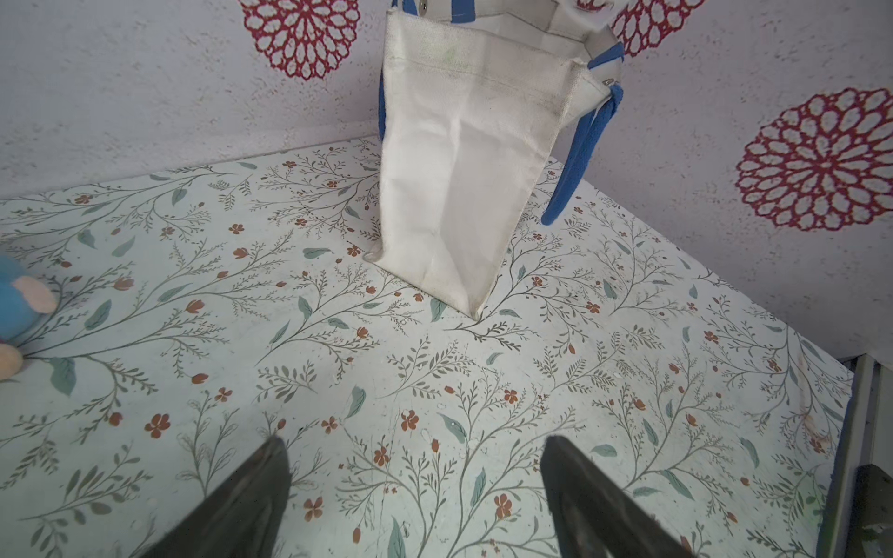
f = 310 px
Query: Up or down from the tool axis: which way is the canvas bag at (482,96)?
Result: It's up in the gripper's frame.
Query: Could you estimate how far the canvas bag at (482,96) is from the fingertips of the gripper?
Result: It measures 22.3 centimeters.
